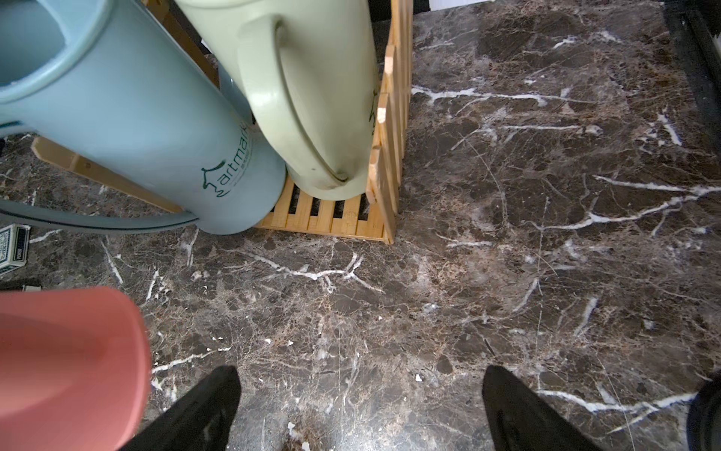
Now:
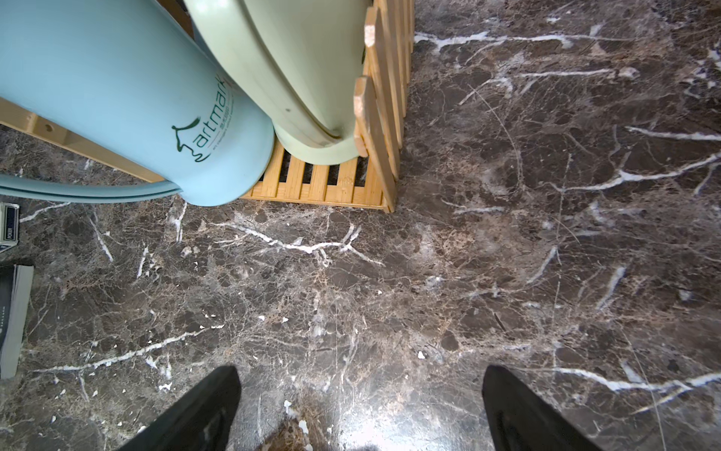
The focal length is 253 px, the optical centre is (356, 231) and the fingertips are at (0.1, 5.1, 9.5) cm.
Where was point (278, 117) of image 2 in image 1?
[304, 174]
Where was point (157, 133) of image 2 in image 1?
[185, 174]
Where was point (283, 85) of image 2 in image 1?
[311, 150]
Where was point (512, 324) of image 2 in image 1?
[500, 349]
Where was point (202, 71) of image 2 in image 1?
[228, 121]
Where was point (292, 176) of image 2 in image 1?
[301, 209]
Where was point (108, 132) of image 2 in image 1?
[146, 173]
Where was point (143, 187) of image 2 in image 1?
[163, 218]
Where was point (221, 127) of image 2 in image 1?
[242, 167]
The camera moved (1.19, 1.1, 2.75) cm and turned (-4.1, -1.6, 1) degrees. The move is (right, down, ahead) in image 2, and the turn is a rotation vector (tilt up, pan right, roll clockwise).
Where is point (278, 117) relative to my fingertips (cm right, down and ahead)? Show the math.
Match in image 1: (304, 174)
Lens distortion: small, but non-square pixels can throw off triangulation
Depth ≈ 13.6 cm
Right of the camera ≈ -4.2 cm
Down from the camera ≈ -5.7 cm
From the fingertips = (right, down, depth) - fingertips = (-4.2, -5.7, 13.6) - (0.1, 5.1, 9.5) = (-4.3, -10.8, 4.1) cm
If I closed now, would that point be between the fingertips? no
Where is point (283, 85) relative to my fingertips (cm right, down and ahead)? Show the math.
Match in image 1: (311, 150)
Lens distortion: small
With the camera's turn undone = (311, 150) rotated by (4.1, 1.6, -1) degrees = (316, 131)
Parallax in y = 131 - 85 = 46 px
Pixels from centre = 131 - 231 = -100 px
Depth = (focal length * move down - pixels from centre * move ahead) / parallax = (253 * 1.1 - (-100) * 2.75) / 46 = (278.3 - (-275)) / 46 = 553.3 / 46 = 12.0 cm
Right of the camera ≈ -3.5 cm
Down from the camera ≈ -6.5 cm
From the fingertips = (right, down, depth) - fingertips = (-3.5, -6.5, 12.0) - (0.1, 5.1, 9.5) = (-3.6, -11.6, 2.5) cm
If I closed now, would that point be between the fingertips? no
